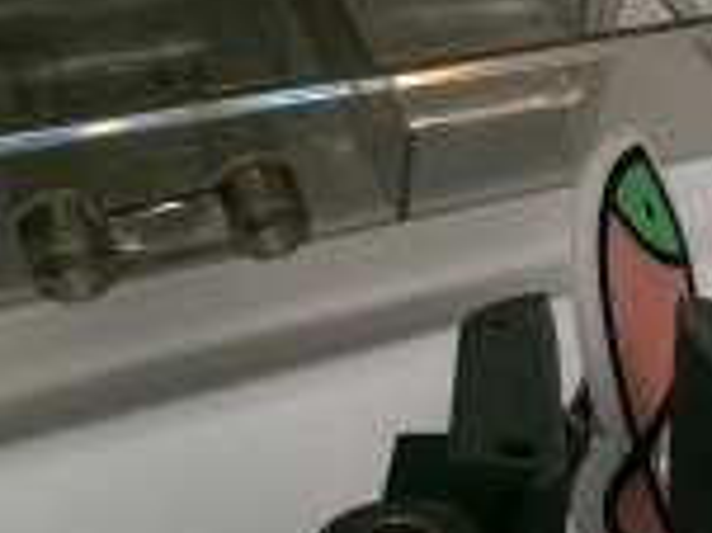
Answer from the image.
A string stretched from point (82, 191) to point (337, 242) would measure 12 centimetres.
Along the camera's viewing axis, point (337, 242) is 25 centimetres out.
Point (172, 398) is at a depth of 22 centimetres.
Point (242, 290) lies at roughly 24 centimetres from the camera.
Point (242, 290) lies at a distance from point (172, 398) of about 3 centimetres.
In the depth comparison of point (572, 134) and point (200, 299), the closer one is point (572, 134).
